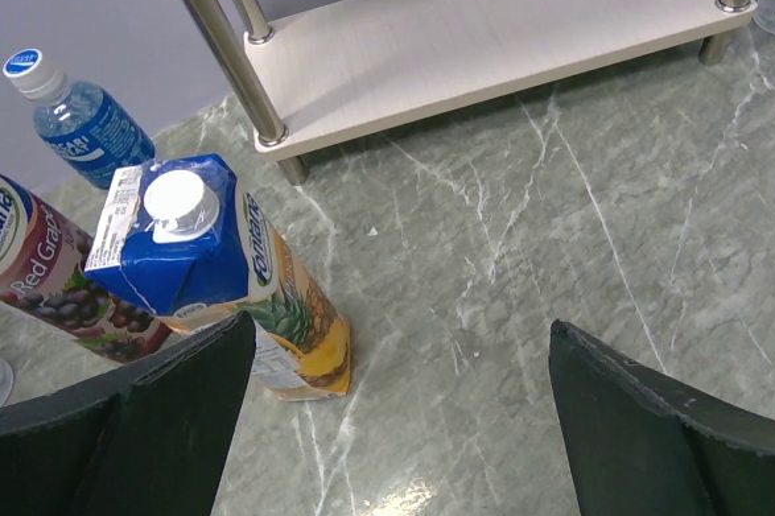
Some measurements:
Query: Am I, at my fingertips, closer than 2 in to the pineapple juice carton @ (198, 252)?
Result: No.
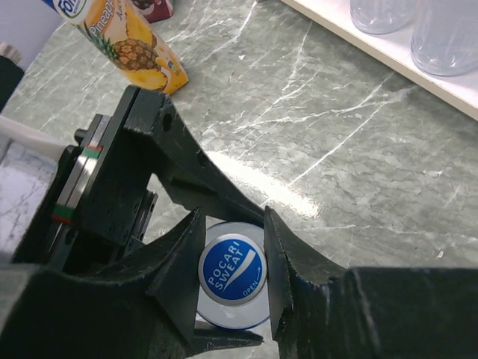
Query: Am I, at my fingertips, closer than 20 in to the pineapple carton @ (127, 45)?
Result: Yes.
